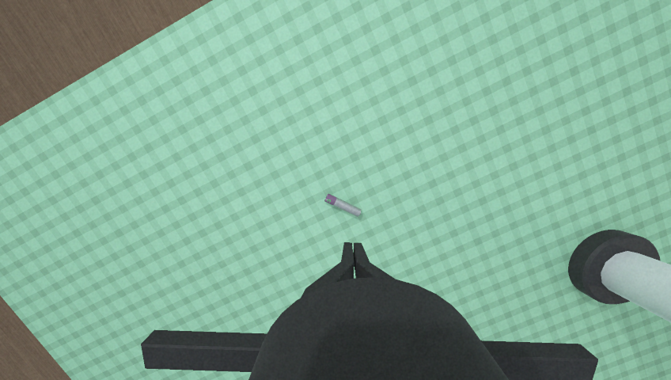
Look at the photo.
shallower of the point at <563, 313> and the point at <354, 49>:
the point at <354, 49>
depth reading for the battery at <343, 205>:
26.7 cm
the point at <201, 127> distance to camera:
26.1 cm
depth reading for the point at <502, 89>:
25.4 cm
